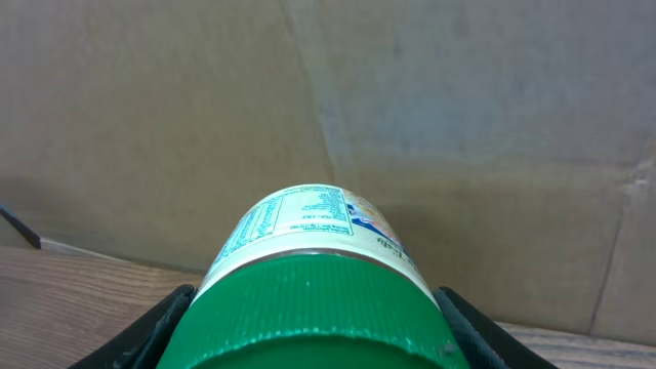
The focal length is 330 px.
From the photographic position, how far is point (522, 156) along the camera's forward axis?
0.16 m

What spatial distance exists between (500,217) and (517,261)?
0.04 meters

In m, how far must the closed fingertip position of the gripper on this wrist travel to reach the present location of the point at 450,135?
0.12

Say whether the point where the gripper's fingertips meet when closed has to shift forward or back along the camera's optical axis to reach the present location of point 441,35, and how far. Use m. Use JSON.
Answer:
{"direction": "forward", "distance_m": 0.048}

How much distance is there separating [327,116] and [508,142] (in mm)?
95

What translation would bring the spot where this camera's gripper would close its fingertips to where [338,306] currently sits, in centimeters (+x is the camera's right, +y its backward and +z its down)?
(0.3, 3.5, -1.3)

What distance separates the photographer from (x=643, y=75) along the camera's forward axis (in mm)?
126

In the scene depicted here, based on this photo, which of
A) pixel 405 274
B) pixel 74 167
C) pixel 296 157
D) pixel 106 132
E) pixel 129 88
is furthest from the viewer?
pixel 74 167

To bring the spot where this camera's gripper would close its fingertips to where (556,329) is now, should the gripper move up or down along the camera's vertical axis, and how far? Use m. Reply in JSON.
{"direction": "down", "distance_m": 0.064}

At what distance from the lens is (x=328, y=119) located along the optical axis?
192mm

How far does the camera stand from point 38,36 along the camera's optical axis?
0.805 feet

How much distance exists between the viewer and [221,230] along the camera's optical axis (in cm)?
31.3

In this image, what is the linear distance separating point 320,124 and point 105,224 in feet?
1.21

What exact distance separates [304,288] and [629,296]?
22.0 centimetres

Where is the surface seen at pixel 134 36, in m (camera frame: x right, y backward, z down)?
(-0.120, -0.208, -0.093)

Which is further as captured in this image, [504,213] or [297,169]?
[297,169]

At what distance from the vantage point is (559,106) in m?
0.14

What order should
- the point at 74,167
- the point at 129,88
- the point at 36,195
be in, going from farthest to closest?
the point at 36,195
the point at 74,167
the point at 129,88

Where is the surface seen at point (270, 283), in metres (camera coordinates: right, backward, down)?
(-0.011, -0.065, 0.020)

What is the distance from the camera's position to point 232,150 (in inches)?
9.42

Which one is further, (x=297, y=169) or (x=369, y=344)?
(x=297, y=169)

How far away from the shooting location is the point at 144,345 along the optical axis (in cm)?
6.1

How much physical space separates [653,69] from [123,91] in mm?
300

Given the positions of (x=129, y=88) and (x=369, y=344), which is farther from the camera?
(x=129, y=88)

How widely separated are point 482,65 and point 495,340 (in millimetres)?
120

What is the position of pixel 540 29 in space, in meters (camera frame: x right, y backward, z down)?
(0.084, -0.128, -0.060)

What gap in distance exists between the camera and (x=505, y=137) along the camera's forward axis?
0.16 meters
